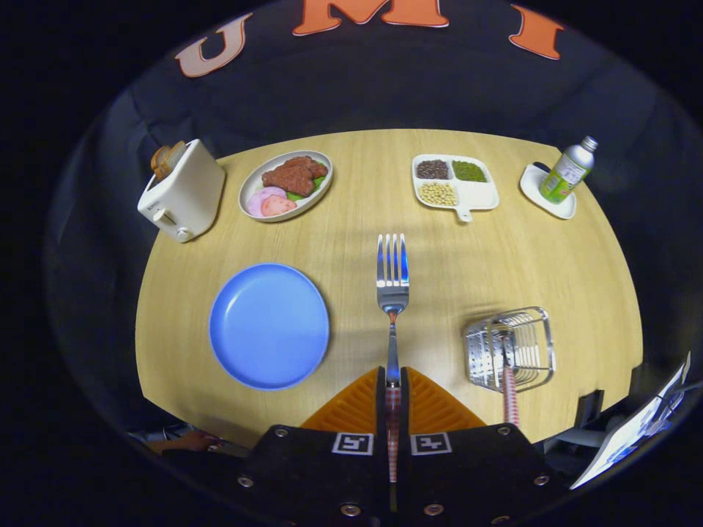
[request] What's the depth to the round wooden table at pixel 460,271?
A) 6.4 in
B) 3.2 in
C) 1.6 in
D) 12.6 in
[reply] D
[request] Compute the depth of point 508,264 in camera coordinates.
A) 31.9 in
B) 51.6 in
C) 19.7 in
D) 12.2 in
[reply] D
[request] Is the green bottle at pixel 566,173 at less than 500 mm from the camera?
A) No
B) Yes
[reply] B
